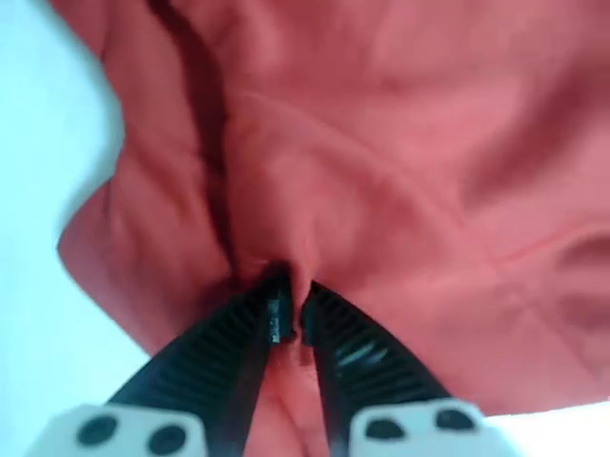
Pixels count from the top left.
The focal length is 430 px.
Please tell me the depth of the red shirt seen at [381, 162] as seen from the camera.
4.9 inches
Which is farther away in this picture, the surface at [474, 168] or the surface at [389, 344]?
The surface at [474, 168]
How far would I have to move to get from the surface at [343, 49] to the red shirt seen at [381, 162] in a straight line?
1.3 inches
Along the viewing direction, how far away is the surface at [254, 155]?
4.6 inches
How far would I have to move to get from the surface at [389, 344] to the surface at [112, 351] in a straight line?
3.4 inches
Say the depth of the surface at [393, 255].
5.1 inches
is the camera less than 3 inches away from the surface at [343, 49]
Yes or no?
No
